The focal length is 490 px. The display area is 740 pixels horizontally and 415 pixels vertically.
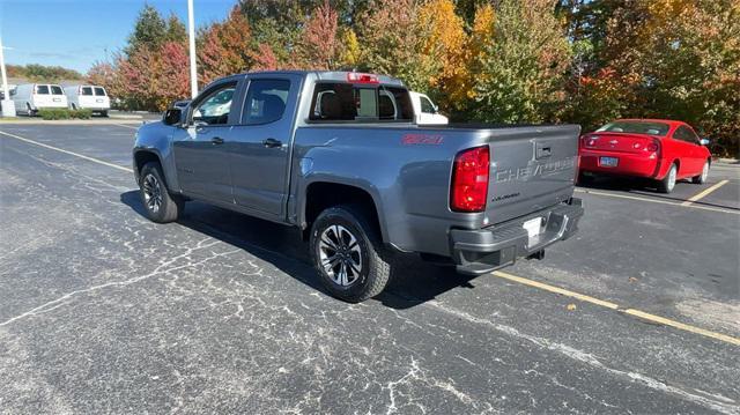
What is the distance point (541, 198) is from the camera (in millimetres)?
3889

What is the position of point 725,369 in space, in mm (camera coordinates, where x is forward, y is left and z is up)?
(3119, -2262, -1030)

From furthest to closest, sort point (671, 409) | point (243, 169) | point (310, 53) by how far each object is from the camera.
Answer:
point (310, 53), point (243, 169), point (671, 409)

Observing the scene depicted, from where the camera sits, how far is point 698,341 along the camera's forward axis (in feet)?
11.4

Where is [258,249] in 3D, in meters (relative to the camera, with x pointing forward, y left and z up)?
(5.46, 1.24, -0.46)

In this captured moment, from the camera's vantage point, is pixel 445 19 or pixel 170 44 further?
pixel 170 44

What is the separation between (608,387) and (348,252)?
206 centimetres

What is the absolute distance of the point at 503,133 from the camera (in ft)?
10.9

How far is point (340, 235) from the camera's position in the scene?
13.2ft

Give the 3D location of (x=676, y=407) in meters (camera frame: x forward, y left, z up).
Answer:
(2.72, -1.70, -1.11)

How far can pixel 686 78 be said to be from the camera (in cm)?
1502

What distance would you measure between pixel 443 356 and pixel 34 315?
309 cm

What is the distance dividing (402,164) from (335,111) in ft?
4.65

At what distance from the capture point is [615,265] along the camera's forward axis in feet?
16.8

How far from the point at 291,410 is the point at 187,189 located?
3.73 meters

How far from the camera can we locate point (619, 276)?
4.77 m

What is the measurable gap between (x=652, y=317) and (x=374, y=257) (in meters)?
2.25

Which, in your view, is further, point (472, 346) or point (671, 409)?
point (472, 346)

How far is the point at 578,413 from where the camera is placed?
105 inches

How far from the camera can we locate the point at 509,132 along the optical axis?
133 inches

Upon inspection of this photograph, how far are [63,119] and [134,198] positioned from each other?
87.1 ft

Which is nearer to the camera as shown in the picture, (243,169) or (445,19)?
(243,169)

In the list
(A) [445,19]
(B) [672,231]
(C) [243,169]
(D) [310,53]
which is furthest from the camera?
(D) [310,53]
